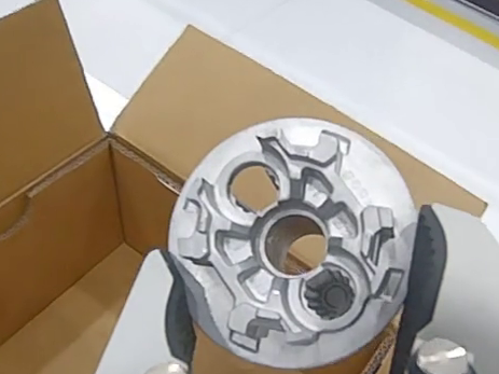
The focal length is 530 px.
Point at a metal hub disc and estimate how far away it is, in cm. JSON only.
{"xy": [276, 315], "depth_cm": 12.7}
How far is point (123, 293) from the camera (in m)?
0.533
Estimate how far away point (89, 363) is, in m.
0.490
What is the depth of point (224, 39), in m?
1.827
